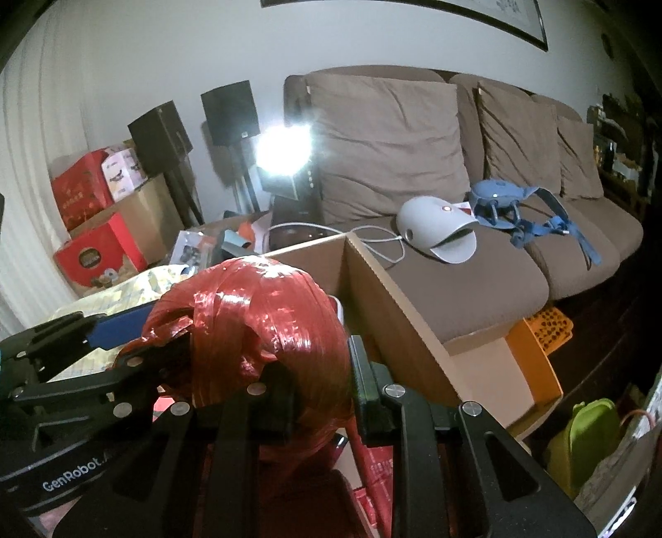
What is the distance between the camera and the brown sofa at (476, 257)?
Answer:
56 cm.
What is the distance between the camera and the surface at (473, 94)?
Answer:
70 cm.
What is the distance between the camera and the surface at (392, 268)?
Answer:
56 cm.
What is the distance between the camera and the surface at (460, 371)?
Answer:
51 cm.
What is the distance between the camera and the surface at (277, 330)?
Answer:
9 cm.
